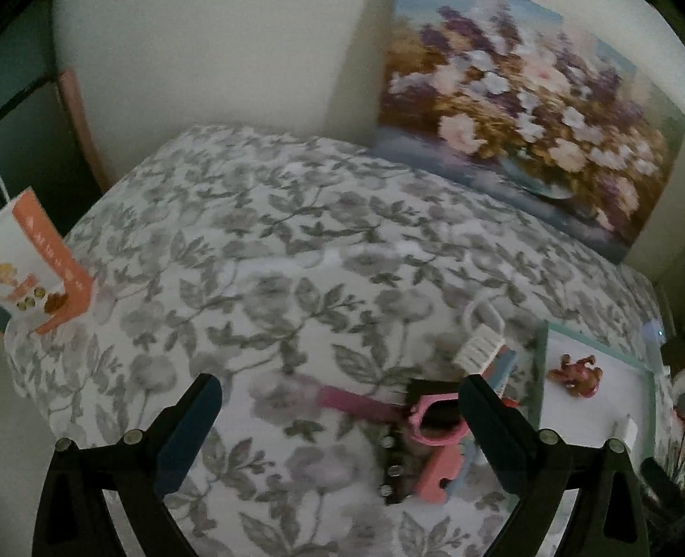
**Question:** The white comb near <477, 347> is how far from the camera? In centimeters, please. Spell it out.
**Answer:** twenty-five centimetres

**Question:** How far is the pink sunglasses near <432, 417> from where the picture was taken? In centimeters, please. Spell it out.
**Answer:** twenty-two centimetres

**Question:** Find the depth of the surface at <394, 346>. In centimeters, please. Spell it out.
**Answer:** twenty-nine centimetres

